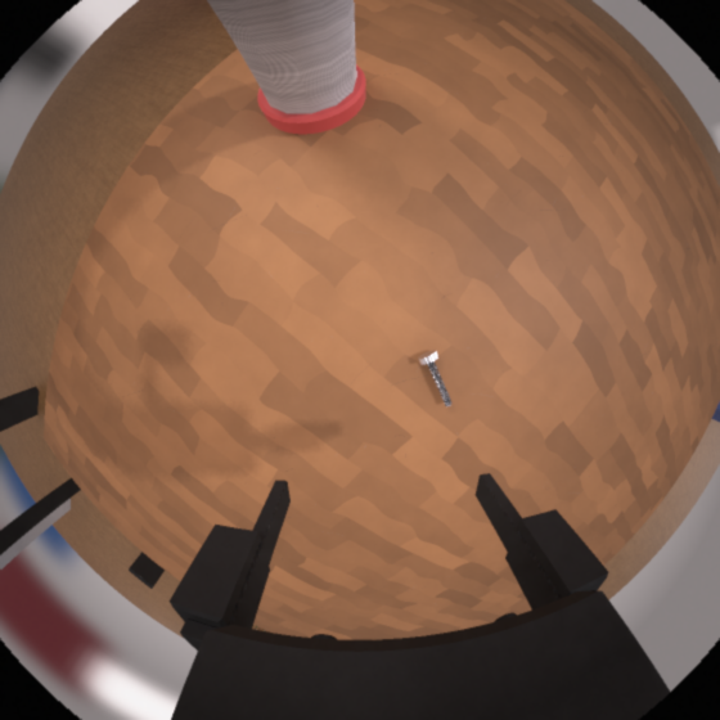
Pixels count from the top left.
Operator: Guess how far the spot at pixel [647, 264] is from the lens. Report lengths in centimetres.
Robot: 18.1
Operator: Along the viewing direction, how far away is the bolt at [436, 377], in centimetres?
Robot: 20.0
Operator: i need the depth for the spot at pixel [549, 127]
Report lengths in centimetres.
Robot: 16.1
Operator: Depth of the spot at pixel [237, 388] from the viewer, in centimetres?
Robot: 21.6
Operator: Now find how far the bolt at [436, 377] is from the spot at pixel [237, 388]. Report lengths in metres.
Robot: 0.157
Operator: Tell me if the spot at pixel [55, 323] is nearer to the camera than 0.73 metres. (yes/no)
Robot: No.
